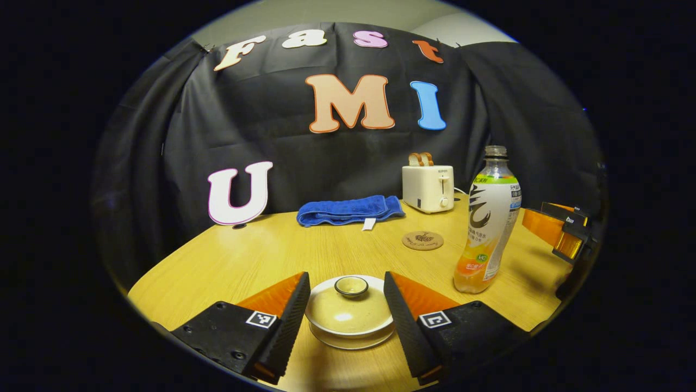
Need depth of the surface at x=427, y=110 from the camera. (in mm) 701
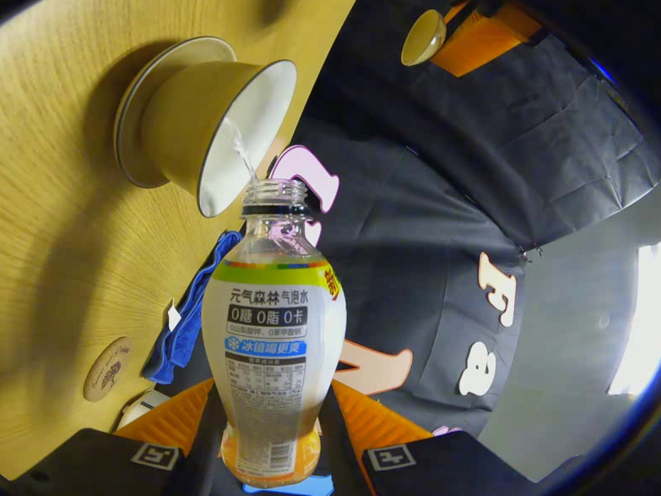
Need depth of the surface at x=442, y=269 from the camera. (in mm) 993
